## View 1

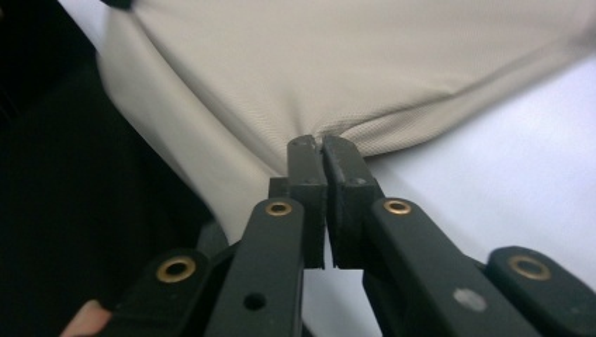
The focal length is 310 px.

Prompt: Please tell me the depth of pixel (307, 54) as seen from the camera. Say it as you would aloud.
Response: Sixteen centimetres

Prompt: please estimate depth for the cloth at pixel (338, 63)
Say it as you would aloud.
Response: Sixteen centimetres

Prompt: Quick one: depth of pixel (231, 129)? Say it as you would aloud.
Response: Fourteen centimetres

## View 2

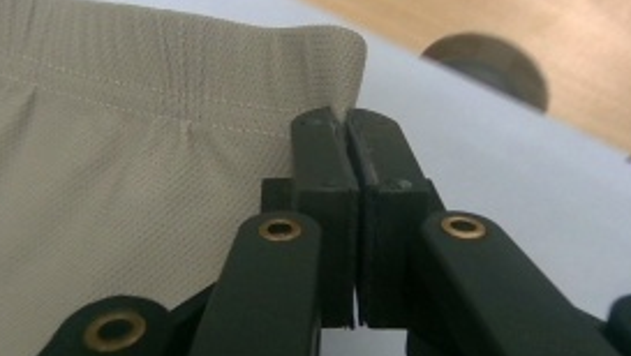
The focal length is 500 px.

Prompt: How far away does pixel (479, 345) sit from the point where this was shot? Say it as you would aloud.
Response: Six centimetres

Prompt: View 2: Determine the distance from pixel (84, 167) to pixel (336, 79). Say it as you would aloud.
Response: Eight centimetres

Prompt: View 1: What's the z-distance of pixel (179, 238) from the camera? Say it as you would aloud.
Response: Fifteen centimetres

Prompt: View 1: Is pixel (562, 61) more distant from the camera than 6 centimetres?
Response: Yes

